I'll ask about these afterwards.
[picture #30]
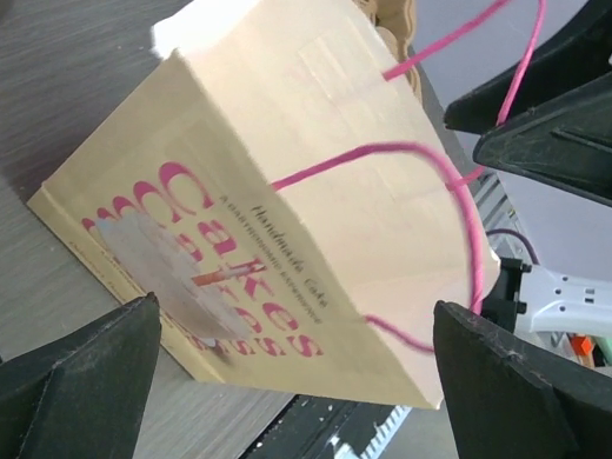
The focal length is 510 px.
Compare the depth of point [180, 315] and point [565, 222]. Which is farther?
point [565, 222]
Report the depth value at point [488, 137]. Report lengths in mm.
230 millimeters
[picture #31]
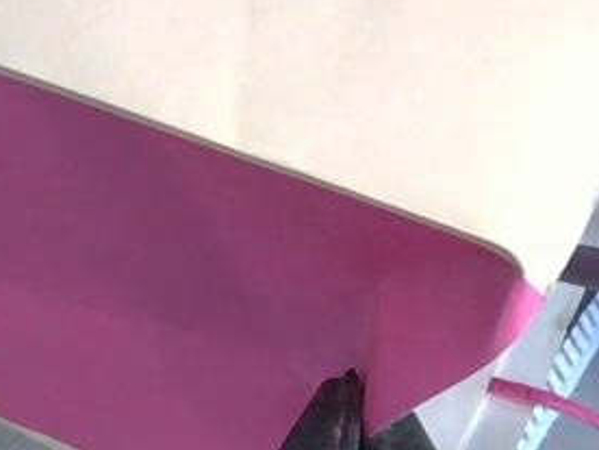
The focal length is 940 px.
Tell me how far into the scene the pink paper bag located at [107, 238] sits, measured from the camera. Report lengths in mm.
145 millimeters
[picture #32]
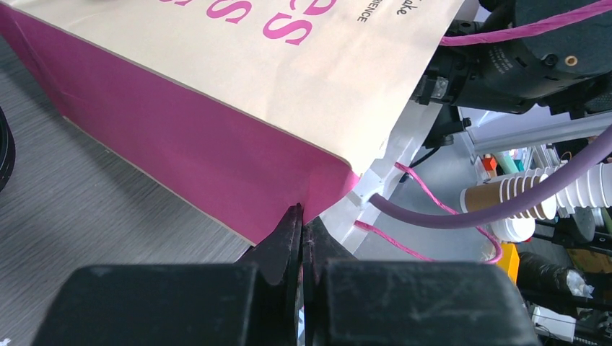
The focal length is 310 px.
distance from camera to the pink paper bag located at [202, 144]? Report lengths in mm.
147 millimeters
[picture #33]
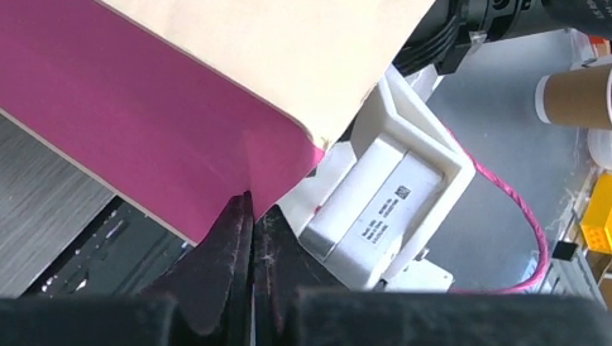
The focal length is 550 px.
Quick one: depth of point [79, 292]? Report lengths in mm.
344 millimeters
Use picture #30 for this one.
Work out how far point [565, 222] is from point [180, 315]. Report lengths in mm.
681 millimeters
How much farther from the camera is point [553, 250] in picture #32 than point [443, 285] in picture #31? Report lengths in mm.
3029 millimeters
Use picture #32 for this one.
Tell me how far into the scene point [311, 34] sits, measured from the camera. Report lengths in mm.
136 millimeters
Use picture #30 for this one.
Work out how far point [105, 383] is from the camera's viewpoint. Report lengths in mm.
106 millimeters
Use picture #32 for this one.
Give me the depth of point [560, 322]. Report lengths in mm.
2715 millimeters
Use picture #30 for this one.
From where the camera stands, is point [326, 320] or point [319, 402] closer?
point [326, 320]
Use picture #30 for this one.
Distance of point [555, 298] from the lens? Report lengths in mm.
519 millimeters
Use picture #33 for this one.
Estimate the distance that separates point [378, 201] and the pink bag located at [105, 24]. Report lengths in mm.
83 millimeters
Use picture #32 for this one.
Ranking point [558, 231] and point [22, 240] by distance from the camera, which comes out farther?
point [558, 231]
